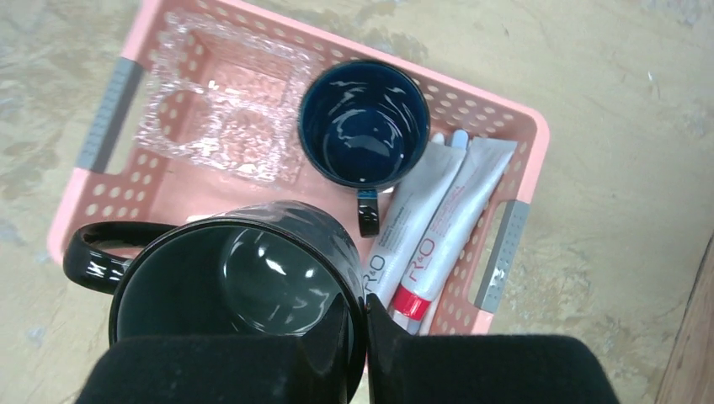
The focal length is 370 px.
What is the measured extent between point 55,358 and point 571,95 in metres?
0.522

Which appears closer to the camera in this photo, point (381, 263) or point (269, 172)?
point (269, 172)

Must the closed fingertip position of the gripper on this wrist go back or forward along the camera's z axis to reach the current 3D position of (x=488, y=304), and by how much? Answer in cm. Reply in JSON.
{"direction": "forward", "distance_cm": 10.1}

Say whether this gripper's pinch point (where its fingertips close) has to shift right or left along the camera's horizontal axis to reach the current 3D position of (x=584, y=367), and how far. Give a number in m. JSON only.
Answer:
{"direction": "right", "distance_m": 0.022}

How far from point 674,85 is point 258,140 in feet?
1.286

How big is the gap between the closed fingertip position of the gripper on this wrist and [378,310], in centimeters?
3.1

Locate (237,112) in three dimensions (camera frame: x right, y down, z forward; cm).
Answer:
(-8.6, -6.4, 24.9)

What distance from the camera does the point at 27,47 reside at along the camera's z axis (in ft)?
1.064

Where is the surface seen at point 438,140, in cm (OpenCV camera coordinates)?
(6.6, -5.8, 32.5)

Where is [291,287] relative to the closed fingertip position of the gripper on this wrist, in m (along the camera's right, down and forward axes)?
(-0.034, 0.005, 0.039)

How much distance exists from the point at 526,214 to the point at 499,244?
1.11 inches

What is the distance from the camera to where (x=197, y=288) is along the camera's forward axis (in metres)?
0.163

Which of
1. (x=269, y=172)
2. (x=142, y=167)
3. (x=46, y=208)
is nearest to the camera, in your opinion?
(x=269, y=172)

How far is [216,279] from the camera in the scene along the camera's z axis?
0.579 ft

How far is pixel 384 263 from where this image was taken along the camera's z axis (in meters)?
0.297

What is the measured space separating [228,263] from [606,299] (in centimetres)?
33.6

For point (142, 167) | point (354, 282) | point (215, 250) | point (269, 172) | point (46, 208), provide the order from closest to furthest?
point (354, 282)
point (215, 250)
point (269, 172)
point (142, 167)
point (46, 208)

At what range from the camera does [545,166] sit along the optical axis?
34.0 cm

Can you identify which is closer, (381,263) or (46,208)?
(381,263)

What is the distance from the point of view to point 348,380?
0.123 meters

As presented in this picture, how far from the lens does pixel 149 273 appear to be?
13.3 cm

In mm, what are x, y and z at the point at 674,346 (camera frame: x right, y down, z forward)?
(288, 130, 335)

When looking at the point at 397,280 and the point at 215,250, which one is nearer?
the point at 215,250

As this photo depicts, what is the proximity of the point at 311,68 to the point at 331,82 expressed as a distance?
0.017 metres

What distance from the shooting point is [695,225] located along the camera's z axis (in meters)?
0.343

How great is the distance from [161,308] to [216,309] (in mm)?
30

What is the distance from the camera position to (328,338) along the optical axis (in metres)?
0.090
